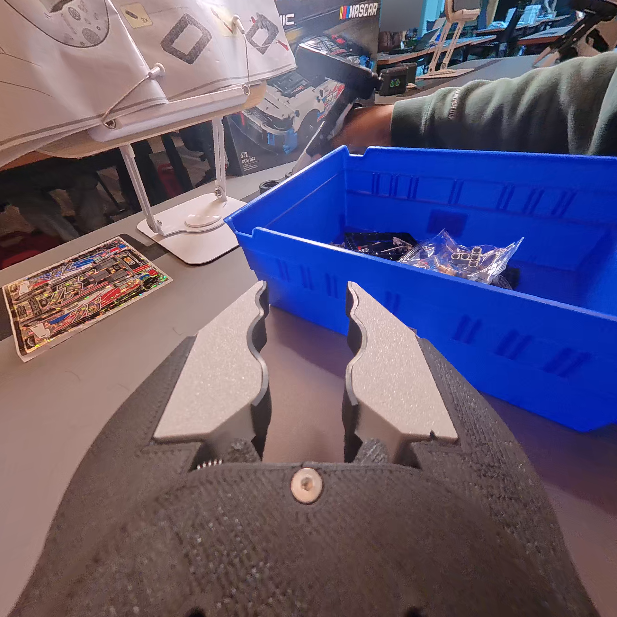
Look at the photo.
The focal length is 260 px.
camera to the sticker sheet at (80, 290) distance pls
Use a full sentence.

In this image, the depth of the sticker sheet at (80, 290) is roughly 34.0 cm.

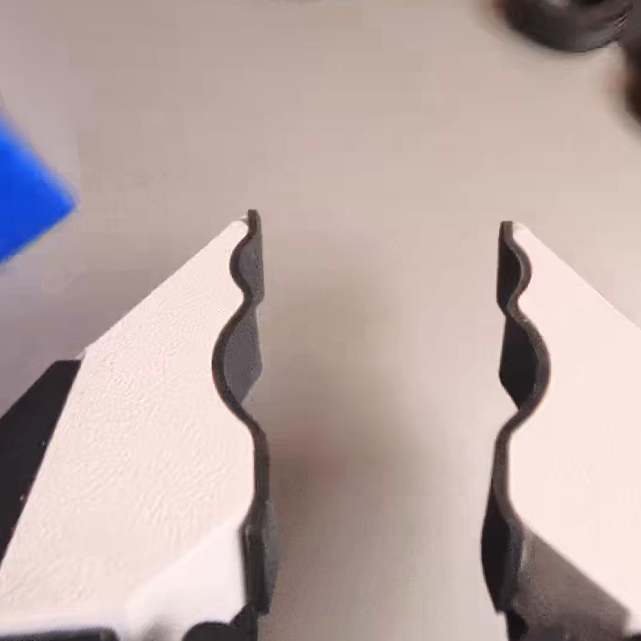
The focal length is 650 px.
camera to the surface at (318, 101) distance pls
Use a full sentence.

In this image, the depth of the surface at (318, 101) is roughly 23.5 cm.

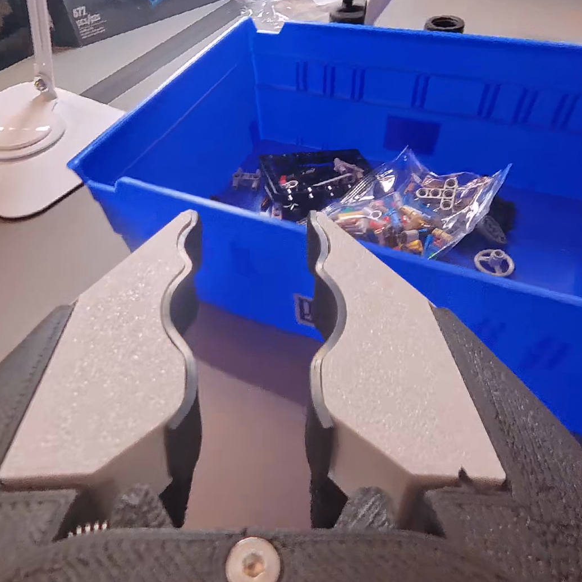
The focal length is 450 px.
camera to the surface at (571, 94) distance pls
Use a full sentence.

In this image, the depth of the surface at (571, 94) is roughly 29.8 cm.

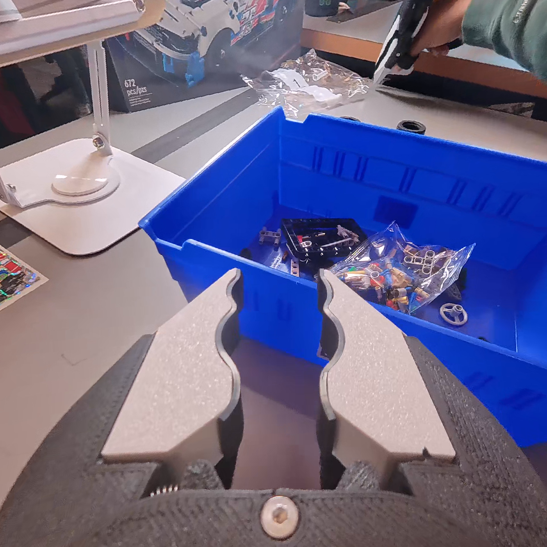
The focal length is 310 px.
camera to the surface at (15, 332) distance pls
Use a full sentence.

In this image, the depth of the surface at (15, 332) is roughly 25.9 cm.

